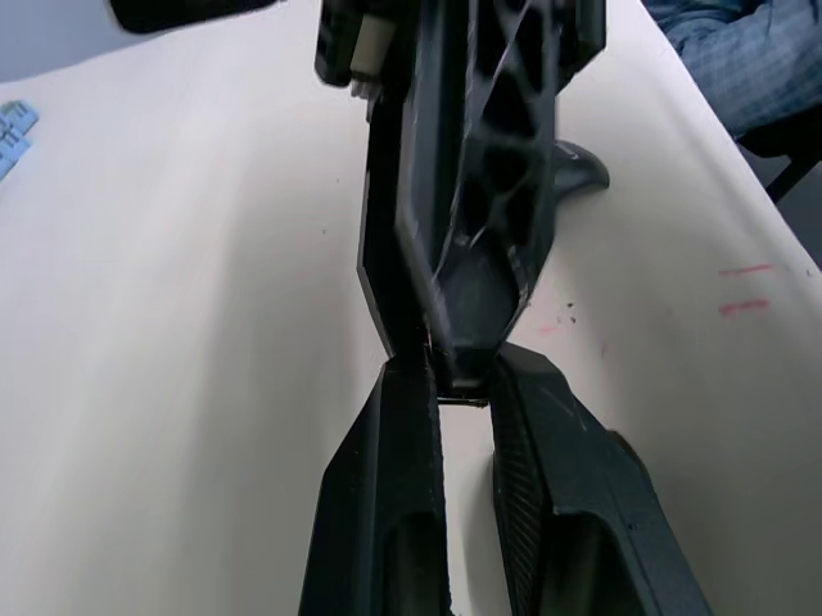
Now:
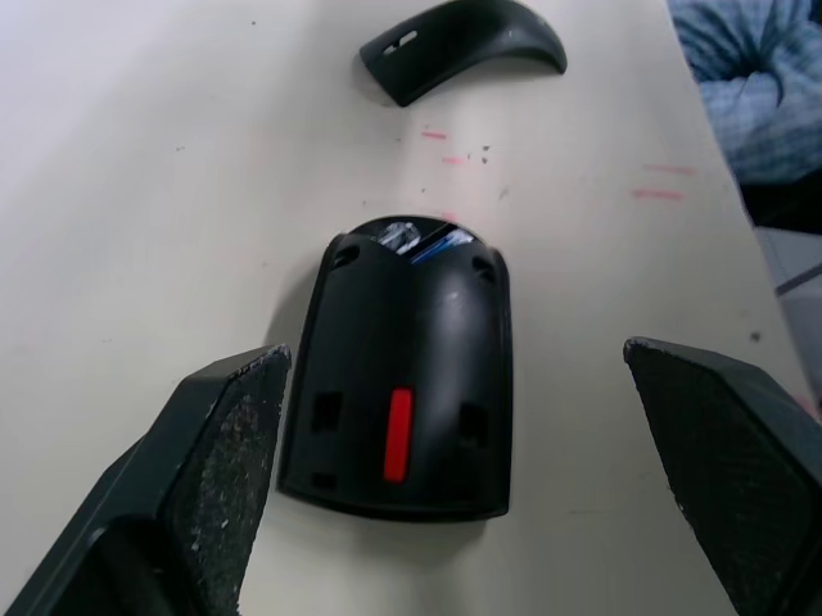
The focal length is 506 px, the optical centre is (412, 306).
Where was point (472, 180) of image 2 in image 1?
[570, 347]
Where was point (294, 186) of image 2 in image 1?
hidden
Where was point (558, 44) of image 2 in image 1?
[597, 164]
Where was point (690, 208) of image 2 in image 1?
[781, 312]
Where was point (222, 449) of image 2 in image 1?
on the gripper
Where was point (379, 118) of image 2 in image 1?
hidden
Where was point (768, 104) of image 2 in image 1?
[804, 24]
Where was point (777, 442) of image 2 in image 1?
on the gripper
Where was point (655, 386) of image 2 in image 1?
on the gripper
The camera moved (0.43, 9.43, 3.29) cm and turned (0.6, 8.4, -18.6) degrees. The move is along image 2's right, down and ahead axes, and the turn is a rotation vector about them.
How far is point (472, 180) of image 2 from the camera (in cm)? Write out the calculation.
In image 1: (570, 347)
Lens distortion: small
Without the rotation = (570, 347) rotated by (-0.6, -8.4, 18.6) degrees = (472, 386)
Shift in y = 386 - 180 = 206 px
Pixels from centre = 386 - 306 = 80 px
Depth = (focal length × move down - pixels from centre × move ahead) / shift = (506 × 9.43 - 80 × 3.29) / 206 = (4771.58 - 263.2) / 206 = 4508.38 / 206 = 21.9 cm
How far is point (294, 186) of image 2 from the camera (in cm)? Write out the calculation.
In image 1: hidden, so can't triangulate
Depth by eye ≈ 21.0 cm
